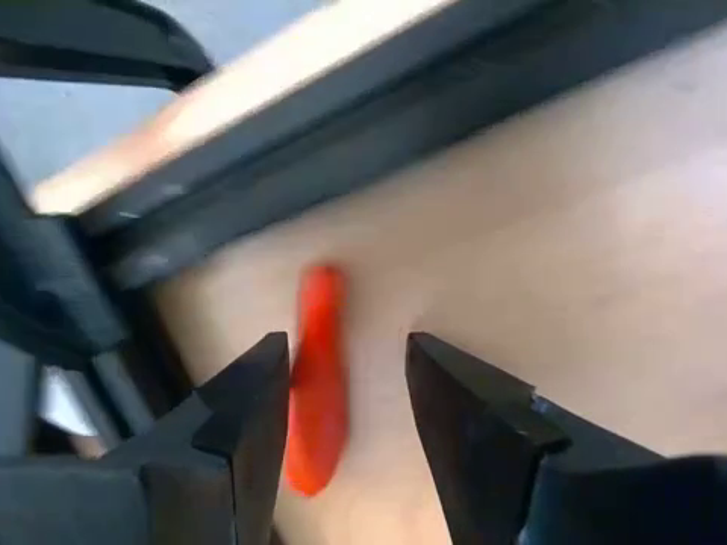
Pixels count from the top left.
In a straight line, how far is the carrot at (x=320, y=385) from the fingertips?
Answer: 0.008 m
